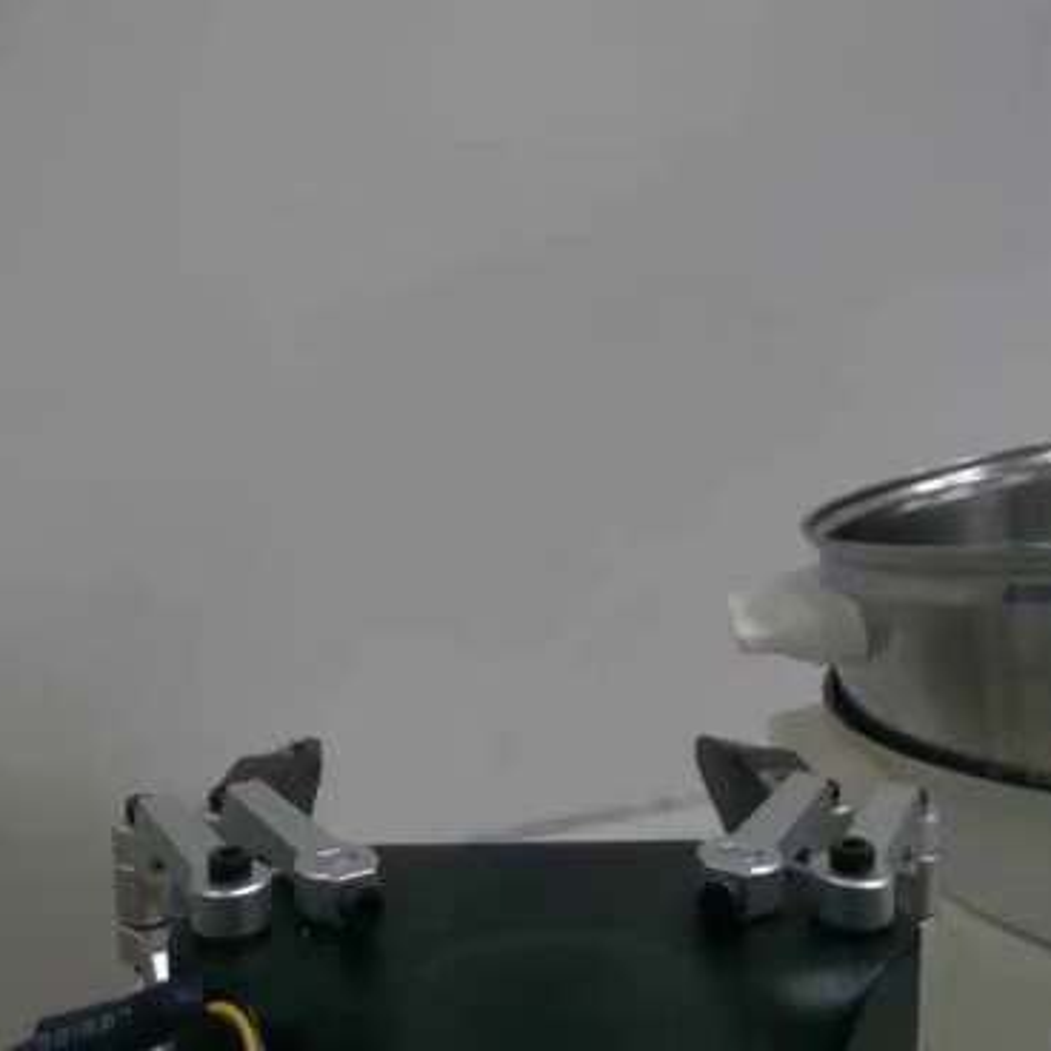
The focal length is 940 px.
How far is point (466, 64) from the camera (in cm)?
62.8
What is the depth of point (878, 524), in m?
0.436
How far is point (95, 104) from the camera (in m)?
0.649
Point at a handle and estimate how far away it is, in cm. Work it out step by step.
Pixel: (801, 621)
Edges: (736, 633), (859, 608)
Size in pixels = √((859 - 736)² + (633 - 608)²) = 126 px
True size ≈ 4.4 cm
Depth = focal length × true size / size in pixels = 940 × 4.4 / 126 = 32.8 cm
